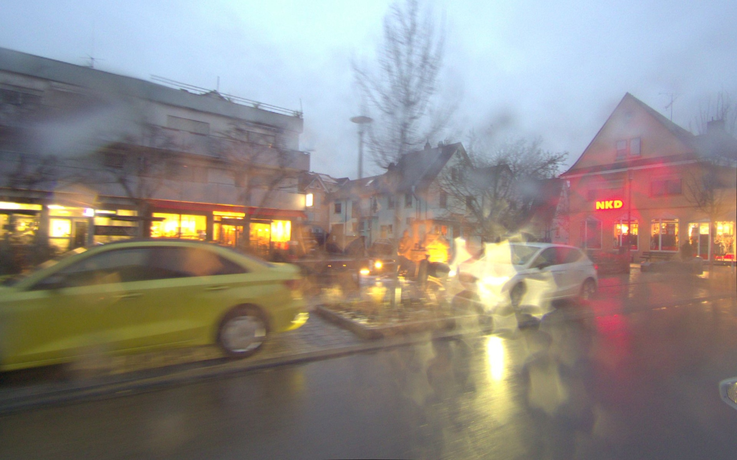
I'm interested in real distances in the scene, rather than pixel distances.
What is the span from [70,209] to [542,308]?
29.0 m

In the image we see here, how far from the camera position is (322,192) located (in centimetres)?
5061

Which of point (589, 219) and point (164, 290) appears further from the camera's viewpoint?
point (589, 219)

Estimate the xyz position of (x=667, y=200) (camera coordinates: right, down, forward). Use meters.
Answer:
(22.04, -2.31, 28.16)

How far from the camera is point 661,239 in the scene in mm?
28021

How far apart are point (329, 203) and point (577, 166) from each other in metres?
29.2

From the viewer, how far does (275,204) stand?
1015 inches

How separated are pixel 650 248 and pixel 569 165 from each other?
9.29 meters

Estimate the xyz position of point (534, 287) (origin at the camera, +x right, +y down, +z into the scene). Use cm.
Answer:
(357, 115, 825)

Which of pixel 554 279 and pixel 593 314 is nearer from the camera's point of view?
pixel 554 279

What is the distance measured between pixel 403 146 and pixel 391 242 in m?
1.75

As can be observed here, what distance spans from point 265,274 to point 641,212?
33277 mm

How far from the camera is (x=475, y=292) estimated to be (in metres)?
8.05

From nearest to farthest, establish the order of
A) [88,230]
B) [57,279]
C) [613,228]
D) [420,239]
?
[57,279] → [420,239] → [88,230] → [613,228]

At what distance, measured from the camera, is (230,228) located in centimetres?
1005

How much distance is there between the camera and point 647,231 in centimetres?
2918

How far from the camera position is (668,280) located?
14168 millimetres

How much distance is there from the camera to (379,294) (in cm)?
749

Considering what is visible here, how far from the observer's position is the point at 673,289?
37.4 ft

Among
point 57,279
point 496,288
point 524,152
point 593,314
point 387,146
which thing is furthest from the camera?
point 524,152

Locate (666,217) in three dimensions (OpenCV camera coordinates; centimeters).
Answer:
(2189, -111, 2804)

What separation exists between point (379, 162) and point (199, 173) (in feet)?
66.9
